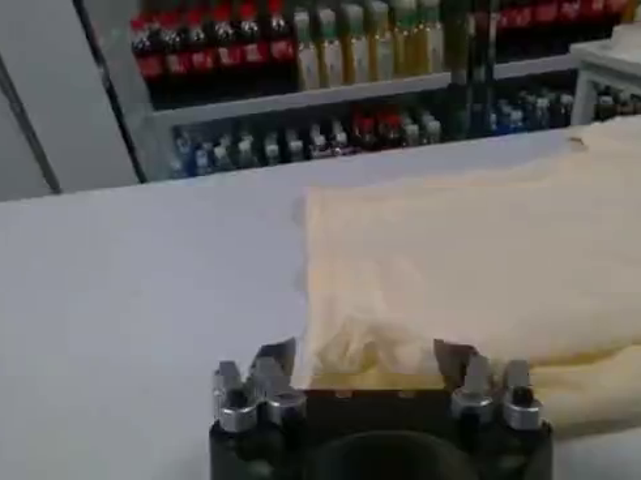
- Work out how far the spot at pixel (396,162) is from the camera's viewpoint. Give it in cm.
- Around 53.0 centimetres.
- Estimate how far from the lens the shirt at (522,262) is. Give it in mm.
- The camera is 335 millimetres from the shirt at (522,262).
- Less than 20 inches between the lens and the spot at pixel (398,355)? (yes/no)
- yes
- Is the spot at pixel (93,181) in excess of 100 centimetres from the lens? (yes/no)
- yes
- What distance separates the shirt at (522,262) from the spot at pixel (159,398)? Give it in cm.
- Approximately 28.1 centimetres.
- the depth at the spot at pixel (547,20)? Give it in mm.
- The spot at pixel (547,20) sits about 1185 millimetres away.
